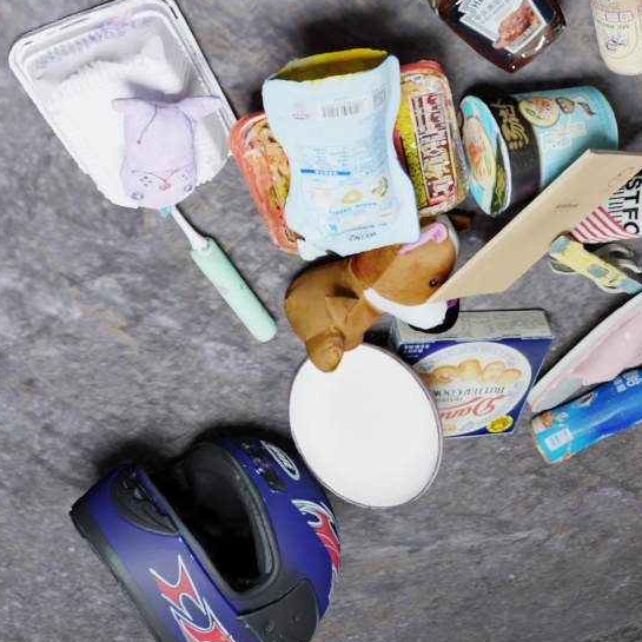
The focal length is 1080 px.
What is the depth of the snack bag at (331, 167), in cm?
86.9
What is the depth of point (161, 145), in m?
0.817
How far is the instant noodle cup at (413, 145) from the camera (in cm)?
93.2
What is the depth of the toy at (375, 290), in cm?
104.4
